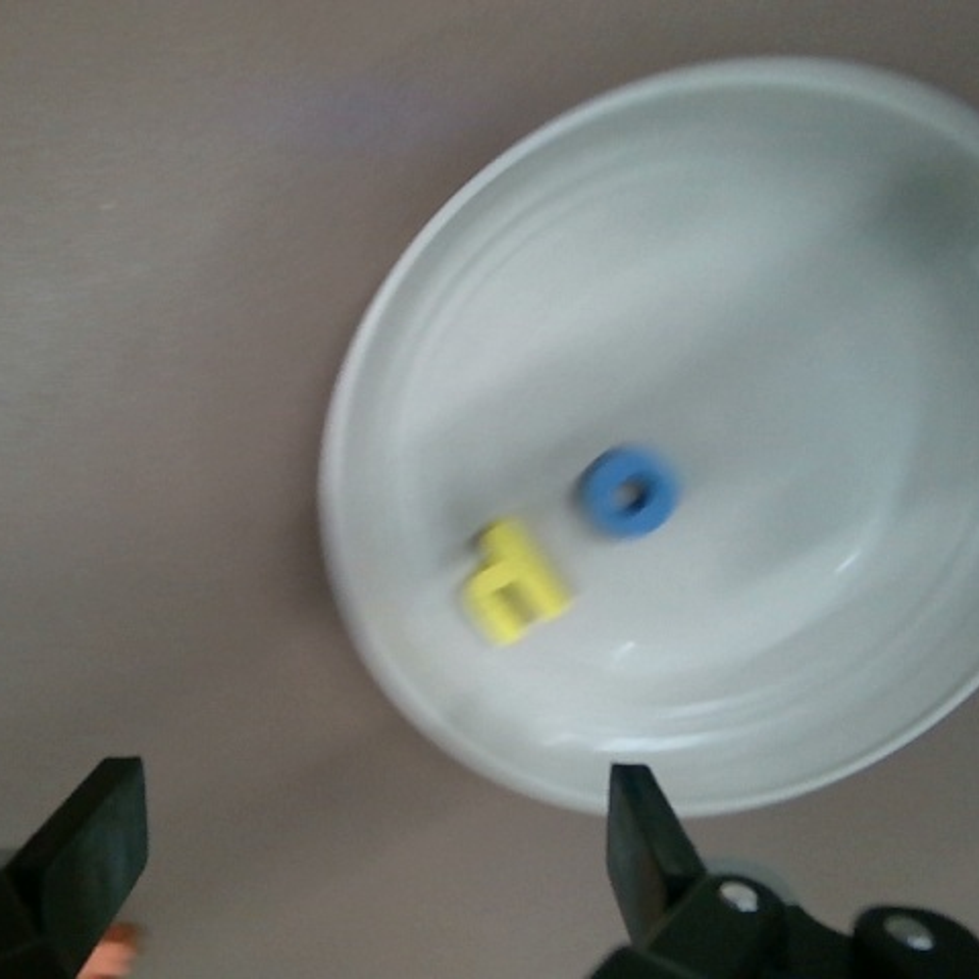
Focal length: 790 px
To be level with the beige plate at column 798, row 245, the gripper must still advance 46 millimeters.
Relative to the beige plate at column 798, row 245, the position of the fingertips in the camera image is lower.
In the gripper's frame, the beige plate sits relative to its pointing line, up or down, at 117 millimeters up.
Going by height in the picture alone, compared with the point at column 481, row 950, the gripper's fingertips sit higher.
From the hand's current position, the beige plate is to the right.
